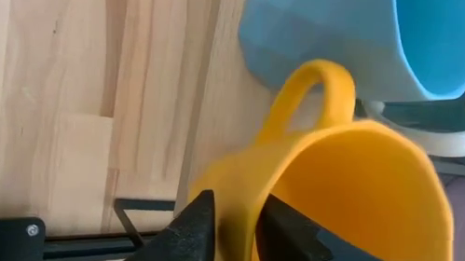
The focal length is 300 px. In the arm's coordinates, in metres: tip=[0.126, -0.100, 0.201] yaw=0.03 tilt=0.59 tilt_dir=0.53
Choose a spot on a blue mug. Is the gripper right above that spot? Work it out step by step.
Blue mug: at (360, 35)
Spot straight below the gripper: (105, 149)
Gap right in the image ≈ 0.061 m
Gap up in the image ≈ 0.065 m
Image right, in the arm's axes = (cos(yaw), sin(yaw)) = (cos(0.03), sin(0.03)) = (1.000, 0.030)
Image up, in the arm's axes = (-sin(yaw), cos(yaw)) = (-0.030, 1.000)
Move = gap right × image right + gap up × image up = 0.061 × (1.000, 0.030) + 0.065 × (-0.030, 1.000) = (0.059, 0.067) m
Goal = tip + move = (0.126, -0.100) + (0.059, 0.067) = (0.185, -0.033) m
Distance to move = √(0.059² + 0.067²) = 0.089 m
Lined up (within 0.02 m)? 0.089 ≥ 0.02, so no
